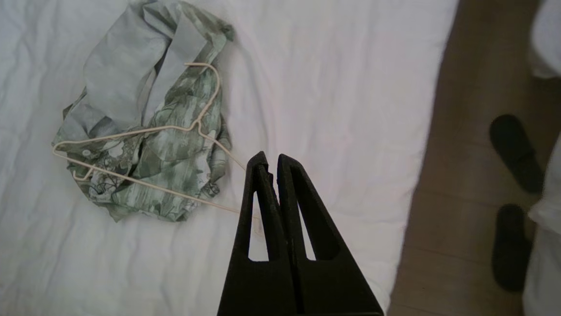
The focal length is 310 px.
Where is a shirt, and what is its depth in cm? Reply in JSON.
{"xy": [148, 160], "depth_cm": 49.9}
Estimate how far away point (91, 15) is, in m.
0.57
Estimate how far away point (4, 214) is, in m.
0.55
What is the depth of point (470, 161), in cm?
107.6
